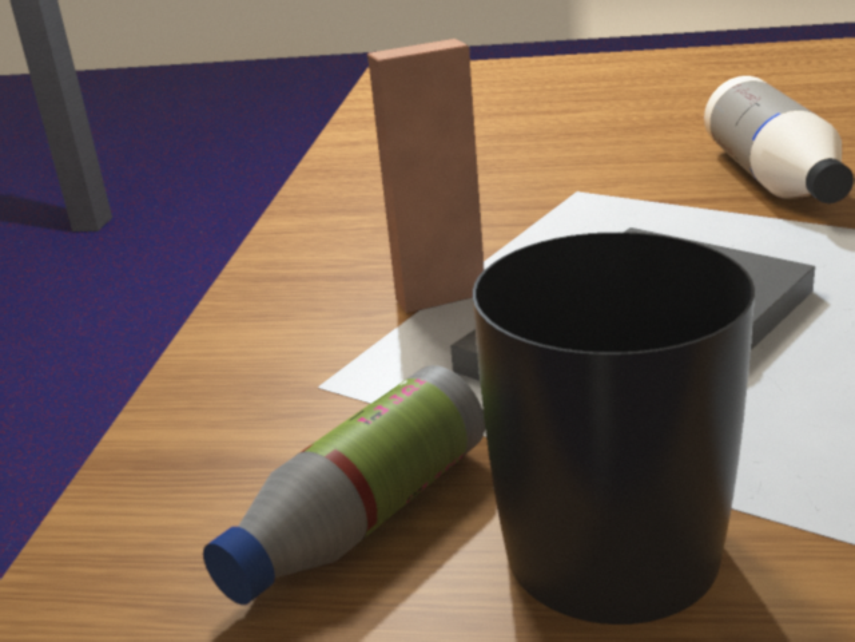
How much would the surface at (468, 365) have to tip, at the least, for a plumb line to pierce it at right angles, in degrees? 90
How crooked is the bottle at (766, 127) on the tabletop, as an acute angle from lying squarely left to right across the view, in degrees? 86
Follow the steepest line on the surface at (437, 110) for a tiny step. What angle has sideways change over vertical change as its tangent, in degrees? 0
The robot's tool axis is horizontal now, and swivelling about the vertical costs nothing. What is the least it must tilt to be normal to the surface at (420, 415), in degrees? 56
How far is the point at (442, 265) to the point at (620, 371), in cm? 32.6
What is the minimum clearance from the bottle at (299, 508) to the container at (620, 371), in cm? 3.6
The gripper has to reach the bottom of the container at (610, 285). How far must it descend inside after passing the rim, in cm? 12.5
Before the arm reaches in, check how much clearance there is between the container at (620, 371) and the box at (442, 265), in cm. 20.9
